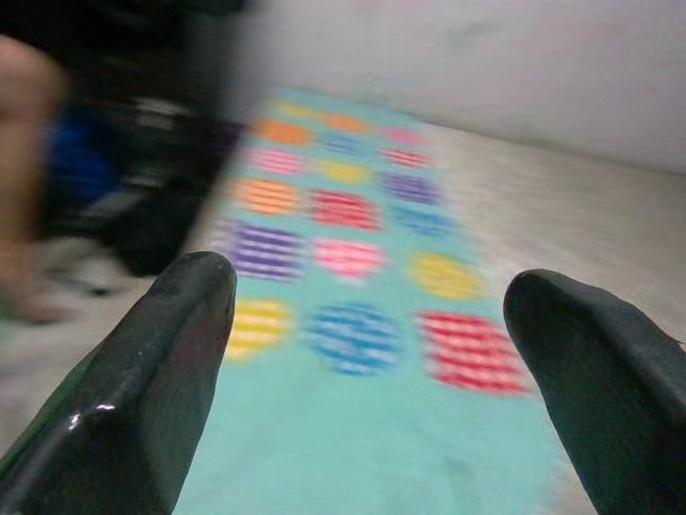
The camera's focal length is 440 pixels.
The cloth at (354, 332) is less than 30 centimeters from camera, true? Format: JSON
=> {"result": false}
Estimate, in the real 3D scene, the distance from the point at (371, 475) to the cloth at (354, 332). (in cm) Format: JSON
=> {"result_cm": 20.2}
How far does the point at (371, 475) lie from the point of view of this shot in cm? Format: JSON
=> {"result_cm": 45.0}
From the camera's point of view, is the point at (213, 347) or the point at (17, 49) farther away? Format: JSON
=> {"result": "point at (17, 49)"}
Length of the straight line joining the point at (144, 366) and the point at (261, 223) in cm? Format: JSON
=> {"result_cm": 72.6}
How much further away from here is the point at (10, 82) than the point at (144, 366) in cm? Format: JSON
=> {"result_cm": 77.0}
